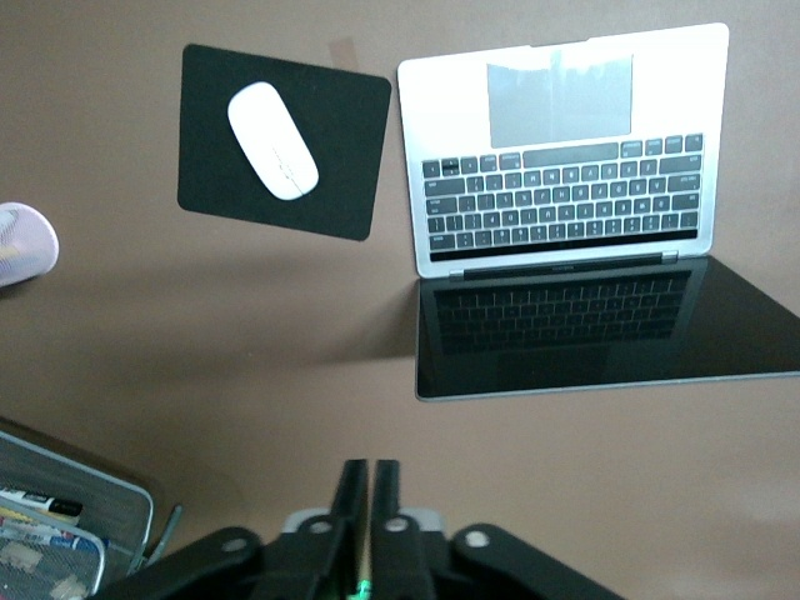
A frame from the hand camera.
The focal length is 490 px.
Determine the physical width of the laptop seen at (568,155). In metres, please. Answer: about 0.211 m
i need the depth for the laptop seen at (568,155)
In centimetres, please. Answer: about 47.2 cm
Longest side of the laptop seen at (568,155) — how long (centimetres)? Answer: about 30.1 cm
